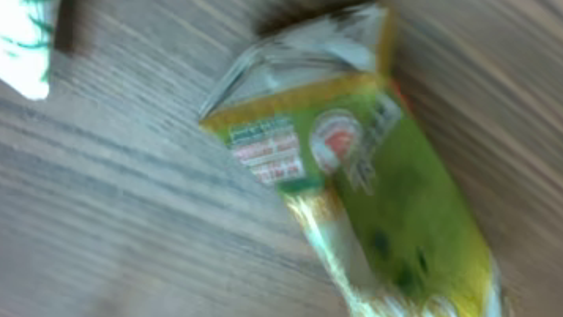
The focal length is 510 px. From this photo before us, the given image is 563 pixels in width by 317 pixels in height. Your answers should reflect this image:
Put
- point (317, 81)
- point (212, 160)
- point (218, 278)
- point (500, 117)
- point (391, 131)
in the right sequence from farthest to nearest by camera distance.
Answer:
point (218, 278), point (212, 160), point (500, 117), point (391, 131), point (317, 81)

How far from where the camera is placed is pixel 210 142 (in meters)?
0.20

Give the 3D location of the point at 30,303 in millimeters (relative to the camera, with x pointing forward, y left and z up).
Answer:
(265, 126, -73)

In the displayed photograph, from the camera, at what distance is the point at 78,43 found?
19.0cm

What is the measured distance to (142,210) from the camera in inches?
8.79

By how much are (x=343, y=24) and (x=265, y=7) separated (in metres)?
0.04

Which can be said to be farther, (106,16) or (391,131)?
(106,16)

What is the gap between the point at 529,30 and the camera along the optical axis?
0.16 meters

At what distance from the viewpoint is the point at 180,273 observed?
23.9 centimetres

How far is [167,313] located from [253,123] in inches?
6.06

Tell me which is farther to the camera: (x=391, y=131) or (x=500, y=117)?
(x=500, y=117)

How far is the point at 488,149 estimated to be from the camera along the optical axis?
0.18m

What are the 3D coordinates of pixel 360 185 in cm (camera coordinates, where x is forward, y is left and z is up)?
(14.6, -2.3, -0.8)

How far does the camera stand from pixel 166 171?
0.21 m

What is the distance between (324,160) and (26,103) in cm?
13.2

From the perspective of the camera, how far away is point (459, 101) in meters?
0.18

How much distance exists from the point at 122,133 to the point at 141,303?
94 millimetres

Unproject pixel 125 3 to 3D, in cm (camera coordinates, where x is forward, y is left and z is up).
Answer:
(18.0, 5.3, 5.2)

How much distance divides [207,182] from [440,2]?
112 millimetres

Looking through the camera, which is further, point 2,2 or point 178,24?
point 178,24

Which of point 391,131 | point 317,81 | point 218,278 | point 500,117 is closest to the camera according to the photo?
point 317,81

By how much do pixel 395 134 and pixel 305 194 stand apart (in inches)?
1.55

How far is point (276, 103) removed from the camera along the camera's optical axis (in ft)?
0.43
